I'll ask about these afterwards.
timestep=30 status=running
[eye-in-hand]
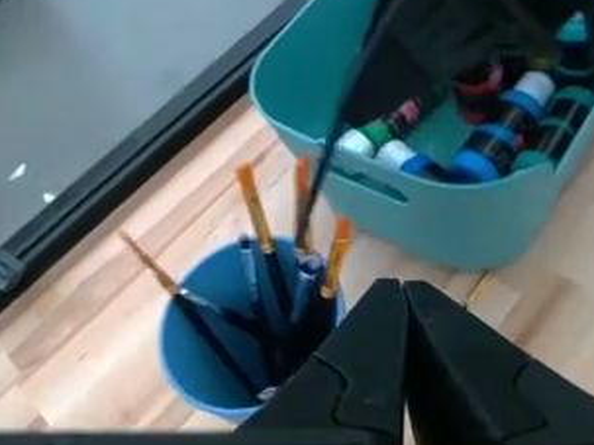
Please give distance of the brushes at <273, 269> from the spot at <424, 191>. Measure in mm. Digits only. 85
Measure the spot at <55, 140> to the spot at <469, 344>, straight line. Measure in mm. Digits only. 2109
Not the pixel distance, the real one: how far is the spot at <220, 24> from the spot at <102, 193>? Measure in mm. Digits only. 1749
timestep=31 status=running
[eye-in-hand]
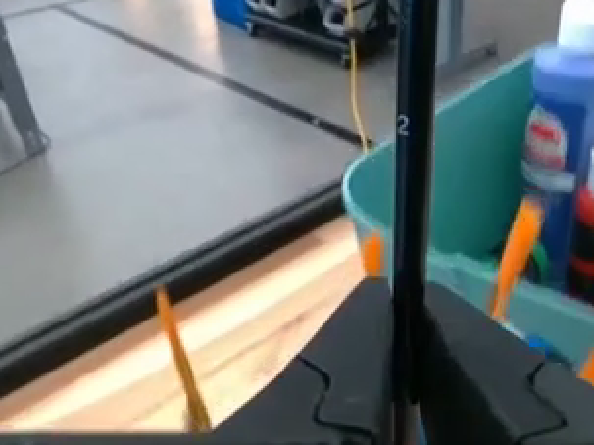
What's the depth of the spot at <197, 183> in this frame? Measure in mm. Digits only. 2386
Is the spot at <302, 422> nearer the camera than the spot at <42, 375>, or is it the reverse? spot at <302, 422>
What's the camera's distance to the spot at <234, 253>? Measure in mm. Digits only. 429
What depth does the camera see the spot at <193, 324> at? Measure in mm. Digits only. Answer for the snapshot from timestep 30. 309
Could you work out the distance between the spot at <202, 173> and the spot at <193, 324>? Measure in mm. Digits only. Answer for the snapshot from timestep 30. 228
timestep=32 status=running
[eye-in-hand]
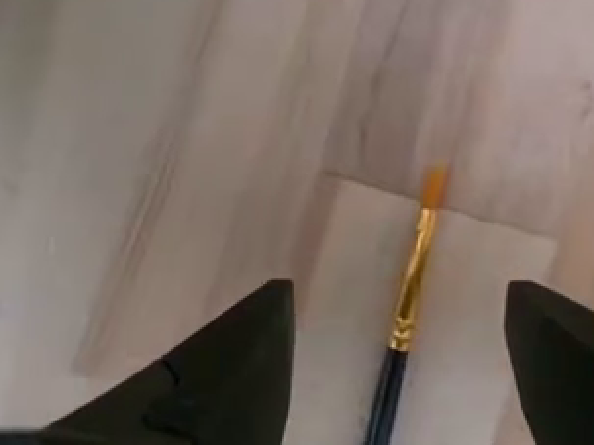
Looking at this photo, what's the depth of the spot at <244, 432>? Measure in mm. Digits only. 76
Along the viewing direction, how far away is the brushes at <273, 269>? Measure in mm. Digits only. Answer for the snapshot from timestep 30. 308
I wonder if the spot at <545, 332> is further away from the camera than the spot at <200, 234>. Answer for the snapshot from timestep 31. nope
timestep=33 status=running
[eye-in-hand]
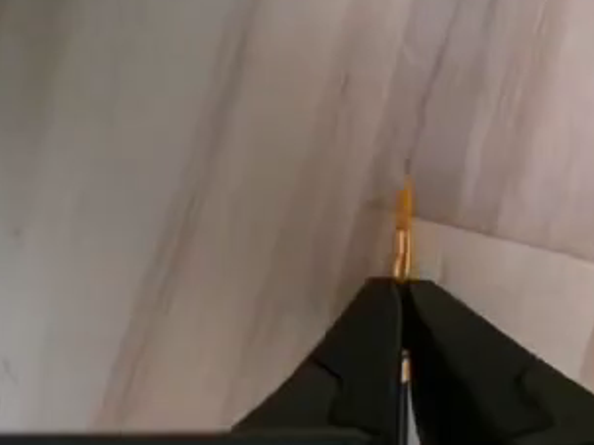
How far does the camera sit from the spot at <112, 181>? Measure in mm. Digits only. 92
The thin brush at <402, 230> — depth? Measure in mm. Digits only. 94
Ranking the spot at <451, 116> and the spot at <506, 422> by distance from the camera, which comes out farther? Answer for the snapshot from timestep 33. spot at <451, 116>
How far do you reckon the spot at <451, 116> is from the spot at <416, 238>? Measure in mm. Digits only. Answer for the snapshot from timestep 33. 19
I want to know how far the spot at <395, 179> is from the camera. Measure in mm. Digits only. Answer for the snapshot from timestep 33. 92
